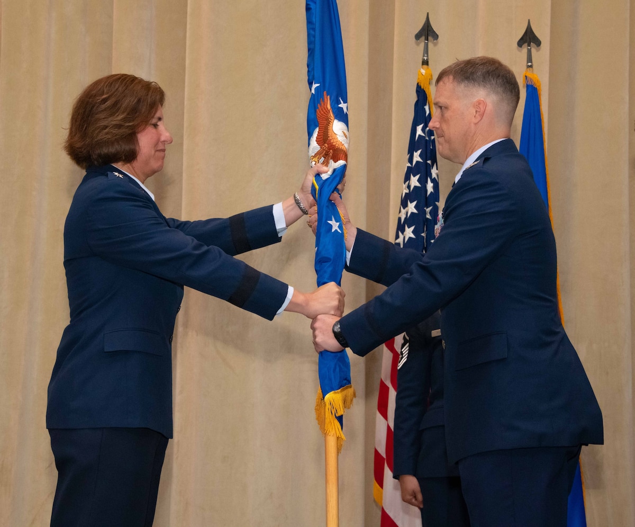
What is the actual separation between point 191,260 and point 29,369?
6.31 feet

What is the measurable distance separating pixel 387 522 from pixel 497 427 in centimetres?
140

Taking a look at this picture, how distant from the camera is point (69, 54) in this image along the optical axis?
3701mm

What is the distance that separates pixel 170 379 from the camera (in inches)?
83.8

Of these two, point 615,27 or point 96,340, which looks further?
point 615,27

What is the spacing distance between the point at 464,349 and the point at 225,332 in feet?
6.05

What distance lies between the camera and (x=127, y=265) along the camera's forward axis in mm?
2090

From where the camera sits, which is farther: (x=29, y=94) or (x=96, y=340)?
(x=29, y=94)

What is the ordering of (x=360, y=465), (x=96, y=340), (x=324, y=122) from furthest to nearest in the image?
1. (x=360, y=465)
2. (x=324, y=122)
3. (x=96, y=340)

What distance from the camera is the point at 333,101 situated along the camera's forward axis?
2.51 metres

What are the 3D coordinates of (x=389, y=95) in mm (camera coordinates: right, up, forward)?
(408, 956, 3691)

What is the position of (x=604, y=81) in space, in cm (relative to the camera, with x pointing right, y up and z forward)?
(158, 100, 357)

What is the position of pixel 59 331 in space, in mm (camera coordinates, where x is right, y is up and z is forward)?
(-1434, -376, 3602)

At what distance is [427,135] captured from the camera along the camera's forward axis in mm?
3246

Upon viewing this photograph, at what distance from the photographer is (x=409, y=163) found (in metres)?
3.26

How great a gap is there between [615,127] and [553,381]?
2.22m

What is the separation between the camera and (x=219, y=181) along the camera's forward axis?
354 cm

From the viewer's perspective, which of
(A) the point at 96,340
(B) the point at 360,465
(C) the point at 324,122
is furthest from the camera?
(B) the point at 360,465

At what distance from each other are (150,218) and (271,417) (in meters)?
1.65

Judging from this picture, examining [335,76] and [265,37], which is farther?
[265,37]

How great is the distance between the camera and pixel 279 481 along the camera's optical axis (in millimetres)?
3410

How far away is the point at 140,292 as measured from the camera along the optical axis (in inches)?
82.3

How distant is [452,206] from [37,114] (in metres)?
2.67
